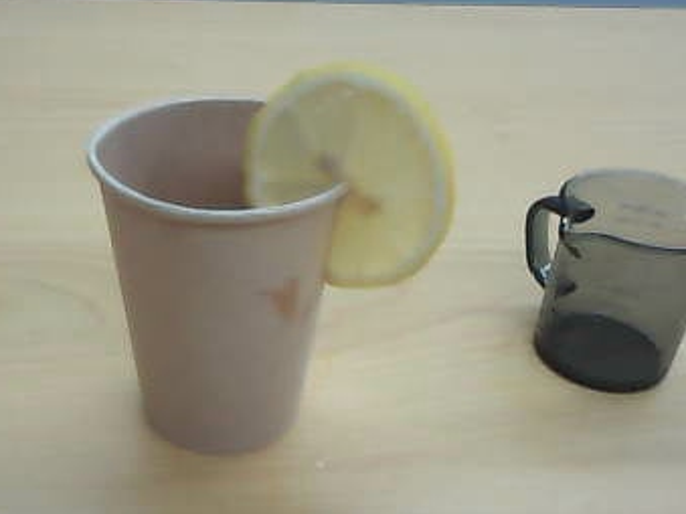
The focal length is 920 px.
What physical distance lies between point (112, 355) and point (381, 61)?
342 mm

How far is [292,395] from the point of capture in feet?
0.951

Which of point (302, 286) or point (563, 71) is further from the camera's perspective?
point (563, 71)

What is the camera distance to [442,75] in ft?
1.953

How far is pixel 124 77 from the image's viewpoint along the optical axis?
0.546 m

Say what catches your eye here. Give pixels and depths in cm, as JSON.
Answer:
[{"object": "lemon slice", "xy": [353, 170], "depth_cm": 24.8}]

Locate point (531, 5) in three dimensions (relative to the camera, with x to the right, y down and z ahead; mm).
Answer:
(142, -189, 733)

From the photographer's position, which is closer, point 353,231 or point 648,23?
point 353,231

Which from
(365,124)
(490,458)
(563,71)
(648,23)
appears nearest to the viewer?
(365,124)

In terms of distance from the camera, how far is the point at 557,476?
295 millimetres

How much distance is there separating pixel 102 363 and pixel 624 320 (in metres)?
0.182

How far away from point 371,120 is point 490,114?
1.047ft

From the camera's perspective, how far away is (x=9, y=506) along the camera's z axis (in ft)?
0.853

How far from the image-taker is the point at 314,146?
0.250 meters

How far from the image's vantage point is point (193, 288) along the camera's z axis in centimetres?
24.5

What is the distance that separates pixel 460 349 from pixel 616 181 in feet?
0.275

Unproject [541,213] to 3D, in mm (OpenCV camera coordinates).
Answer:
(76, -16, 361)

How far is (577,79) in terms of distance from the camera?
60.9 cm
